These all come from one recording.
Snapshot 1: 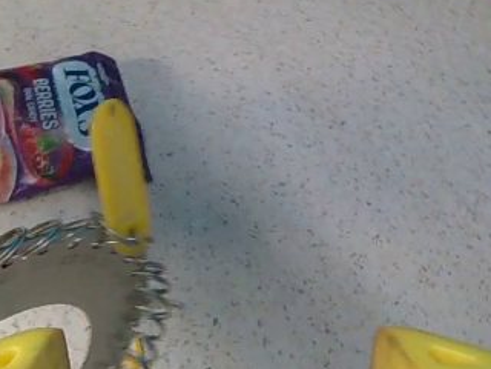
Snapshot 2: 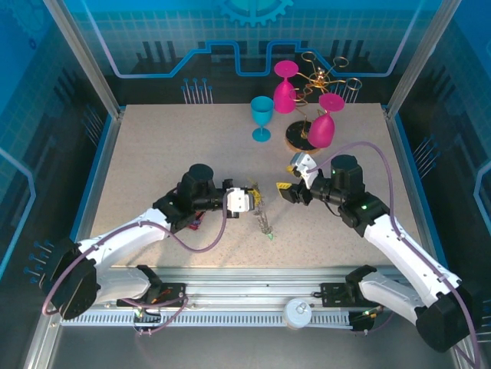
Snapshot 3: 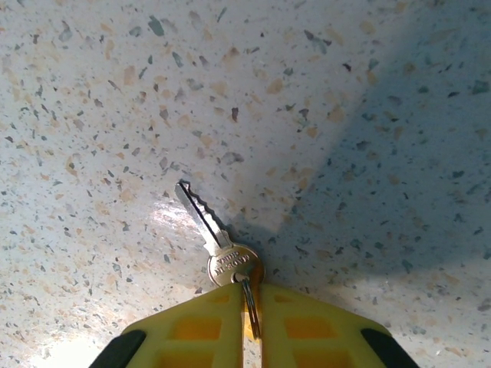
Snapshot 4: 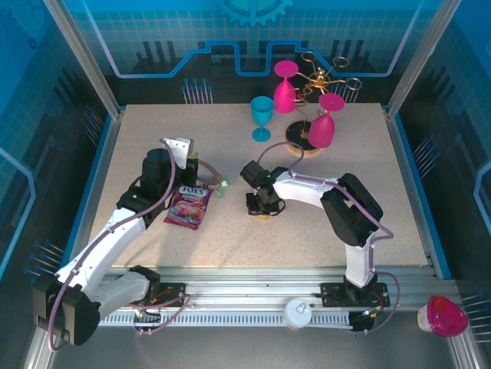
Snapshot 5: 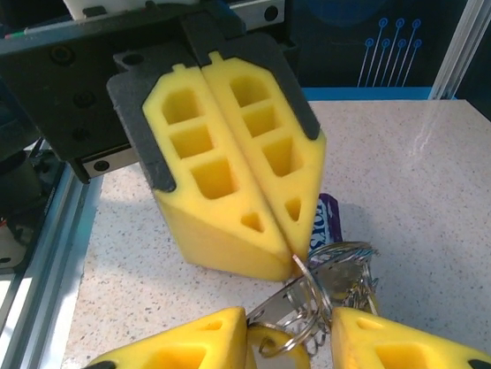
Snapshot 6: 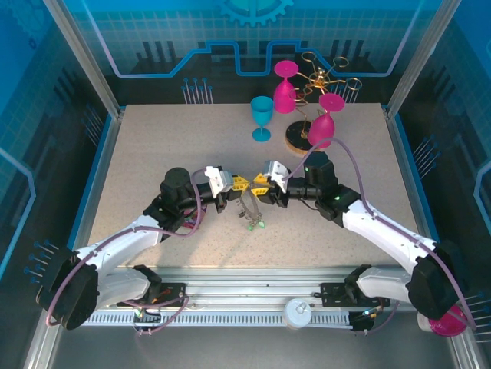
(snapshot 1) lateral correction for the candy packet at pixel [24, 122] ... Left by 13 cm
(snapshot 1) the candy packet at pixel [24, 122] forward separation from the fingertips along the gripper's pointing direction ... 31 cm
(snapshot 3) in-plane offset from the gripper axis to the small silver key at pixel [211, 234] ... Left by 1 cm, up by 2 cm
